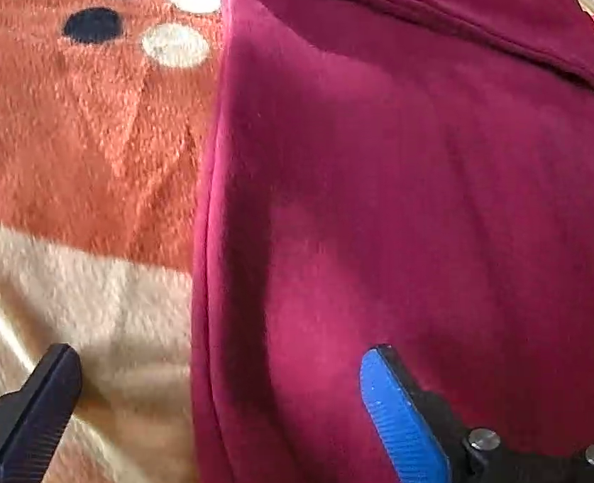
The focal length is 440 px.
distance camera to the dark red fleece garment at [423, 207]: 17.1 centimeters.
measured depth of the point at [91, 52]: 15.8 centimeters.
lens-to-point at [165, 455] distance: 10.4 centimeters.
camera distance the point at [306, 141] minus the point at [490, 437]: 8.7 centimeters.
